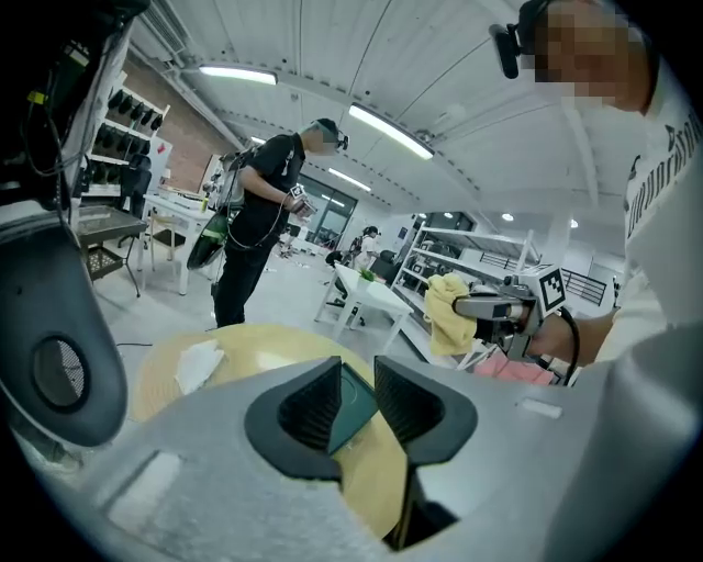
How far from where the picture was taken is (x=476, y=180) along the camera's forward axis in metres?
2.294

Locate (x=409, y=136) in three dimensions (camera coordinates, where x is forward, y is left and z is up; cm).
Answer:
(170.4, -70.8, 181.9)

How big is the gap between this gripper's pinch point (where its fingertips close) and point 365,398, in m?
0.332

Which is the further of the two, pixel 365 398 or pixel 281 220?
pixel 281 220

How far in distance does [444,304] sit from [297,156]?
112.1cm

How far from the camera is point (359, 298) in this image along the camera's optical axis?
1.233 m

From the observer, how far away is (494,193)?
228.7 cm

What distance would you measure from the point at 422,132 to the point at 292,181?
1.720 metres

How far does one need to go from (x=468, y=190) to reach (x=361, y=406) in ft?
11.684

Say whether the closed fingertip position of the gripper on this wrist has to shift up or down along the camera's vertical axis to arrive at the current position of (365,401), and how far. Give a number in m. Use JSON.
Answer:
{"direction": "down", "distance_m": 0.240}

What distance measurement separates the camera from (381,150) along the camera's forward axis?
2.896m

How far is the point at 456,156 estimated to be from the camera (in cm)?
202.1

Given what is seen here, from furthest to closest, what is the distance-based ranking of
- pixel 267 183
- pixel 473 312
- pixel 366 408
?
pixel 267 183 → pixel 366 408 → pixel 473 312

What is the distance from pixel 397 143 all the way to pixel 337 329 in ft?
10.431

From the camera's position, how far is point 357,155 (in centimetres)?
345.8

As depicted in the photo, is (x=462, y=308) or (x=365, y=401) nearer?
(x=462, y=308)

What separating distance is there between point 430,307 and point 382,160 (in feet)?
13.384

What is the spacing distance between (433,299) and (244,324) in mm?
523

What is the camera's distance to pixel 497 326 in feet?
0.685

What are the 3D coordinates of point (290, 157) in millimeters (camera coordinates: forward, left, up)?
(813, 372, 702)

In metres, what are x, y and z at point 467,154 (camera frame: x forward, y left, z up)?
(1.833, -1.673, 1.826)

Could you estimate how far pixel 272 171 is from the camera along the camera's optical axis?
0.763 meters

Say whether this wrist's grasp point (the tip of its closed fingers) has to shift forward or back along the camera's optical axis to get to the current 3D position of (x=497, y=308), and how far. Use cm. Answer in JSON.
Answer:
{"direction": "forward", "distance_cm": 7.1}

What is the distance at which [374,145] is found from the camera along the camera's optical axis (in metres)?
2.790

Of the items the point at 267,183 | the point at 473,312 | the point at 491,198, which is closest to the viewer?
the point at 473,312

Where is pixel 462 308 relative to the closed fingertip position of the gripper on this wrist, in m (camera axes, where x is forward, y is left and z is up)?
(0.099, -0.146, 0.008)

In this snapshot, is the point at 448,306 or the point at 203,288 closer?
the point at 448,306
